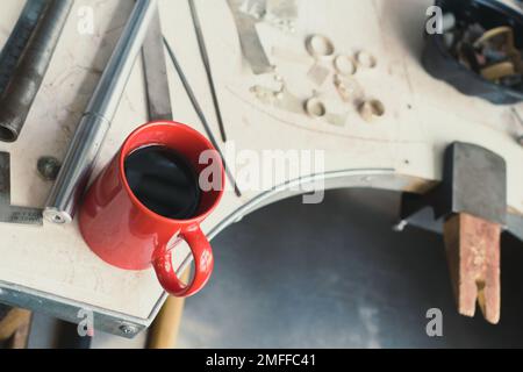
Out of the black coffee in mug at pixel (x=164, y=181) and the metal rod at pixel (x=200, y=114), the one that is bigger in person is the metal rod.
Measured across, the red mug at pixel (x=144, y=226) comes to 9 cm.
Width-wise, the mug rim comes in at 9 cm.
